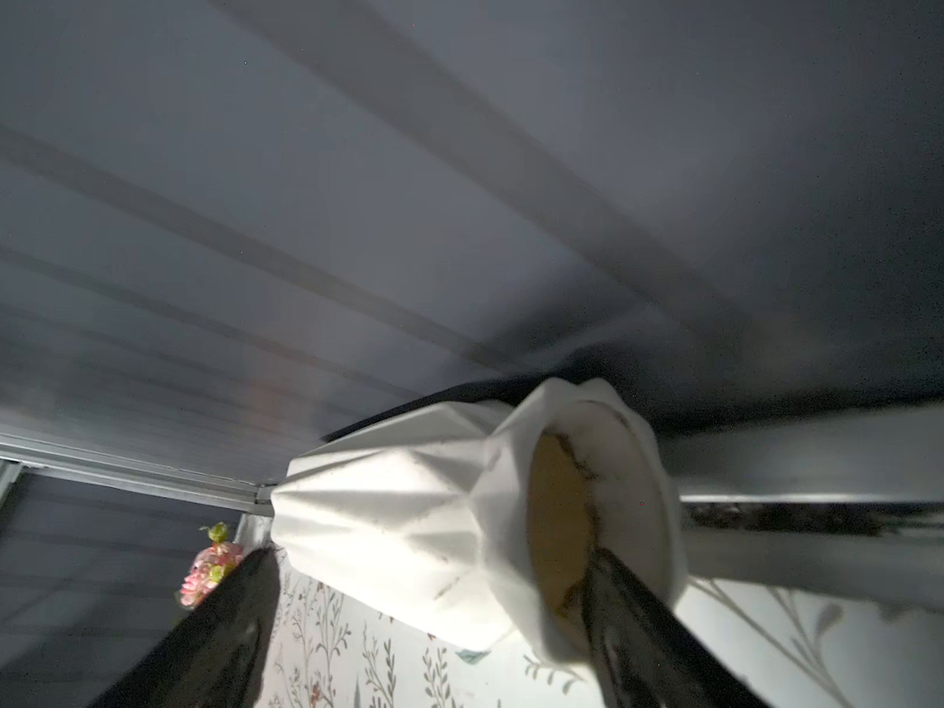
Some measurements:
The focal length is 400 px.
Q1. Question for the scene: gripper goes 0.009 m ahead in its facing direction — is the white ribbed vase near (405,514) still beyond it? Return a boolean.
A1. true

